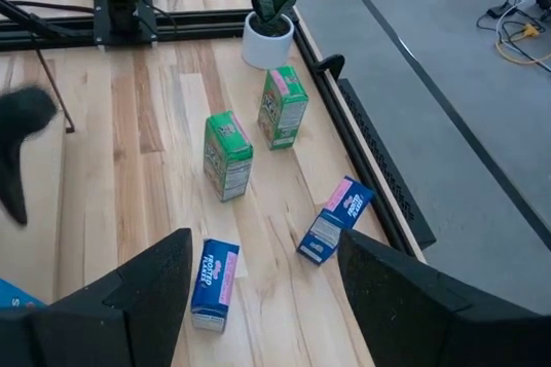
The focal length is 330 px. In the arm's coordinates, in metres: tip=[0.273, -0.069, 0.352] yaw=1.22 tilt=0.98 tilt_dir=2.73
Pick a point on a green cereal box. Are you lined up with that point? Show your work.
Green cereal box: pixel (228, 148)
Going straight down, the gripper lands: below the picture
Error right in the picture ≈ -0.002 m
Error up in the picture ≈ 0.242 m
Picture right, in the arm's axes = (cos(yaw), sin(yaw)) = (cos(1.22), sin(1.22)) = (0.344, 0.939)
Picture up, in the arm's axes = (-sin(yaw), cos(yaw)) = (-0.939, 0.344)
Move = error right × picture right + error up × picture up = -0.002 × (0.344, 0.939) + 0.242 × (-0.939, 0.344) = (-0.228, 0.081) m
Goal = tip + move = (0.273, -0.069) + (-0.228, 0.081) = (0.045, 0.012) m
Distance to move = √((-0.228)² + 0.081²) = 0.242 m
Lined up (within 0.02 m)? 0.242 ≥ 0.02, so no
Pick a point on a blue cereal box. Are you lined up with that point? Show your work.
Blue cereal box: pixel (338, 216)
Going straight down, the gripper lands: below the picture
Error right in the picture ≈ 0.129 m
Error up in the picture ≈ 0.151 m
Picture right, in the arm's axes = (cos(yaw), sin(yaw)) = (cos(1.22), sin(1.22)) = (0.344, 0.939)
Picture up, in the arm's axes = (-sin(yaw), cos(yaw)) = (-0.939, 0.344)
Move = error right × picture right + error up × picture up = 0.129 × (0.344, 0.939) + 0.151 × (-0.939, 0.344) = (-0.097, 0.173) m
Goal = tip + move = (0.273, -0.069) + (-0.097, 0.173) = (0.176, 0.104) m
Distance to move = √((-0.097)² + 0.173²) = 0.198 m
Lined up (within 0.02 m)? 0.198 ≥ 0.02, so no
